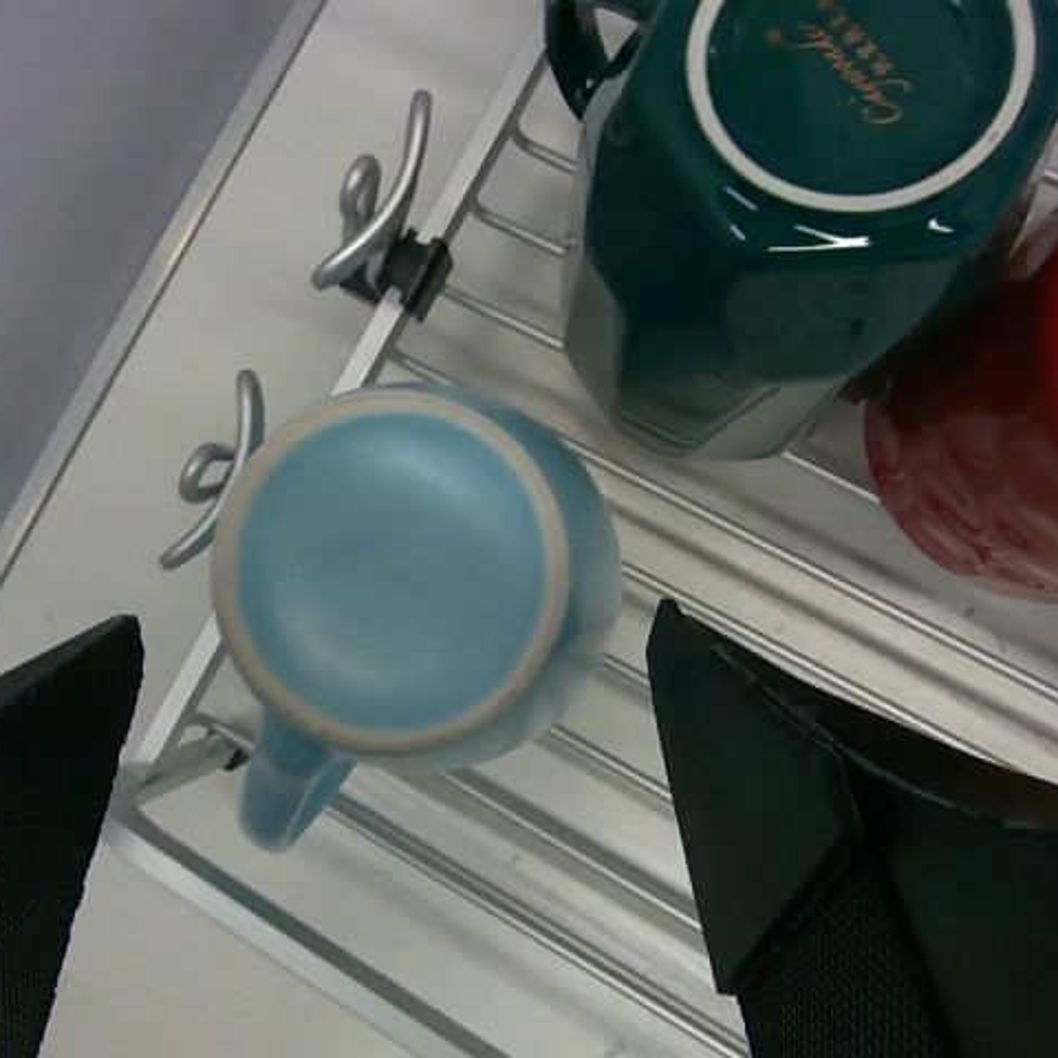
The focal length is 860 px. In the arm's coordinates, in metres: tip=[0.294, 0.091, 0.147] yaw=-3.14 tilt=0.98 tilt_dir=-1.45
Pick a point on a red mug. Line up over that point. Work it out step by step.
Red mug: at (997, 439)
Where the gripper would land: (393, 677)
Gap right in the image ≈ 0.111 m
Gap up in the image ≈ 0.045 m
Image right, in the arm's axes = (cos(yaw), sin(yaw)) = (cos(-3.14), sin(-3.14)) = (-1.000, -0.002)
Image up, in the arm's axes = (-sin(yaw), cos(yaw)) = (0.002, -1.000)
Move = gap right × image right + gap up × image up = 0.111 × (-1.000, -0.002) + 0.045 × (0.002, -1.000) = (-0.111, -0.045) m
Goal = tip + move = (0.294, 0.091) + (-0.111, -0.045) = (0.183, 0.046) m
Distance to move = √((-0.111)² + (-0.045)²) = 0.120 m
Lined up before moving (within 0.02 m)? 0.120 ≥ 0.02, so no
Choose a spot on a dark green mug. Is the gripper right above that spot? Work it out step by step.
Dark green mug: at (803, 177)
Where the gripper would land: (393, 677)
Gap right in the image ≈ 0.065 m
Gap up in the image ≈ 0.071 m
Image right, in the arm's axes = (cos(yaw), sin(yaw)) = (cos(-3.14), sin(-3.14)) = (-1.000, -0.002)
Image up, in the arm's axes = (-sin(yaw), cos(yaw)) = (0.002, -1.000)
Move = gap right × image right + gap up × image up = 0.065 × (-1.000, -0.002) + 0.071 × (0.002, -1.000) = (-0.065, -0.071) m
Goal = tip + move = (0.294, 0.091) + (-0.065, -0.071) = (0.229, 0.020) m
Distance to move = √((-0.065)² + (-0.071)²) = 0.096 m
Lined up (within 0.02 m)? 0.096 ≥ 0.02, so no
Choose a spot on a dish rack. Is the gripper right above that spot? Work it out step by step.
Dish rack: at (552, 838)
Where the gripper would land: (393, 677)
Gap right in the image ≈ 0.022 m
Gap up in the image ≈ -0.055 m
Image right, in the arm's axes = (cos(yaw), sin(yaw)) = (cos(-3.14), sin(-3.14)) = (-1.000, -0.002)
Image up, in the arm's axes = (-sin(yaw), cos(yaw)) = (0.002, -1.000)
Move = gap right × image right + gap up × image up = 0.022 × (-1.000, -0.002) + (-0.055) × (0.002, -1.000) = (-0.022, 0.055) m
Goal = tip + move = (0.294, 0.091) + (-0.022, 0.055) = (0.272, 0.146) m
Distance to move = √((-0.022)² + 0.055²) = 0.059 m
Lined up (within 0.02 m)? 0.059 ≥ 0.02, so no
